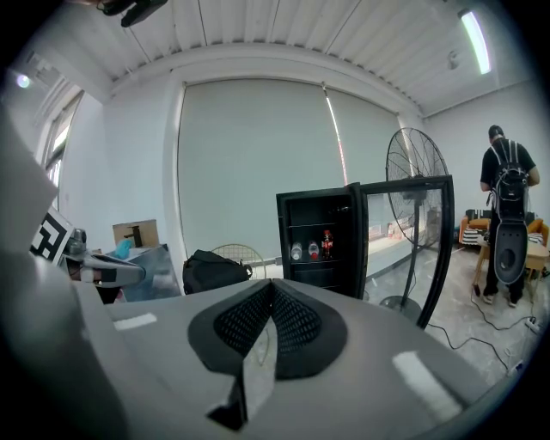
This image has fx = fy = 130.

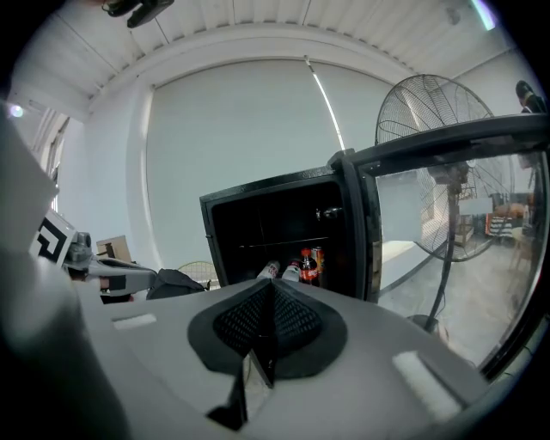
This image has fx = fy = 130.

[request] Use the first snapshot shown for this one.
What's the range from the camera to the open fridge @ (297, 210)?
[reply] approximately 0.92 meters
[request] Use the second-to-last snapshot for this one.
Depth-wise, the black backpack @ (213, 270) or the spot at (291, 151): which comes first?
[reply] the black backpack @ (213, 270)
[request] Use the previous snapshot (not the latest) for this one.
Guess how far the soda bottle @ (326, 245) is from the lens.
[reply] approximately 0.72 meters
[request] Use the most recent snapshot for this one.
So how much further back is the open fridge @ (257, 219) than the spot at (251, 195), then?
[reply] approximately 0.30 meters
